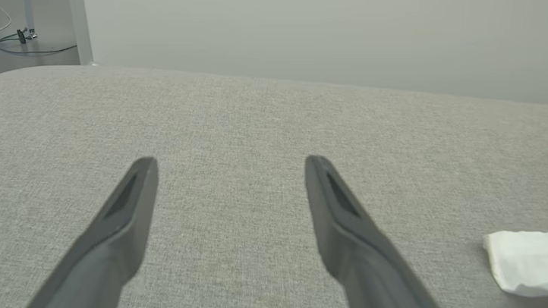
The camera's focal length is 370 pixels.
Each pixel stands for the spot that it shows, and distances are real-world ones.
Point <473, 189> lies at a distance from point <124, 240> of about 30.0 cm.
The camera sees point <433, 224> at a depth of 27.3 cm.
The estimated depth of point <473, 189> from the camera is 31.1 cm.
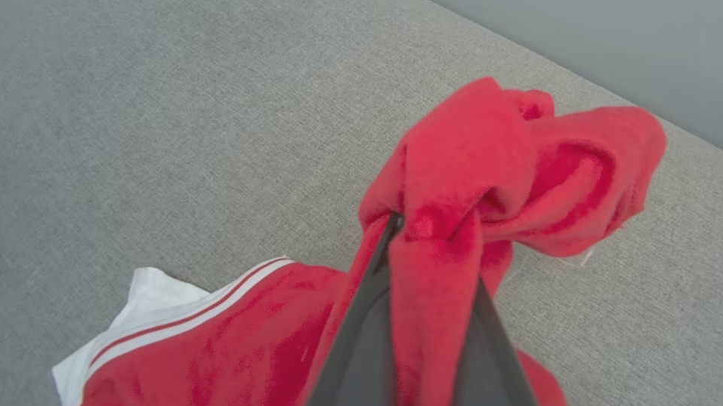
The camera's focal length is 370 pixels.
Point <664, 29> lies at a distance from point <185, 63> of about 46.6 cm.
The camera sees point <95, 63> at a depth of 31.4 cm.
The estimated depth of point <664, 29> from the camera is 34.5 cm.
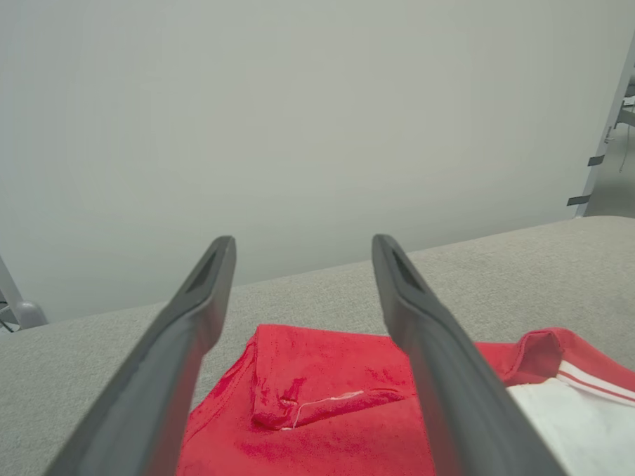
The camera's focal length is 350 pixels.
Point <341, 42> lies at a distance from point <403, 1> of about 11.0 cm.
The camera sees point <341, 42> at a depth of 50.5 cm.
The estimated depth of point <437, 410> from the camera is 6.6 cm.
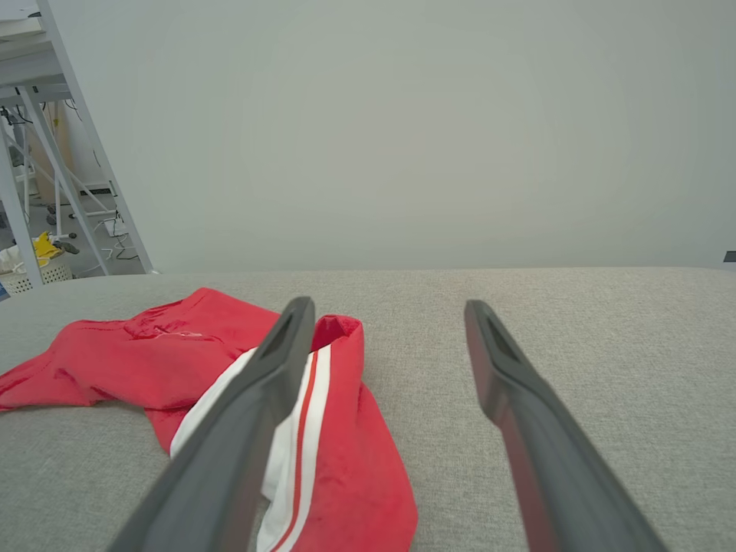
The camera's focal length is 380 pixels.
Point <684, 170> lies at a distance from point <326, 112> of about 55.6 cm.
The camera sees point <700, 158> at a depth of 52.6 cm.
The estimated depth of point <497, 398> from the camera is 8.1 cm.
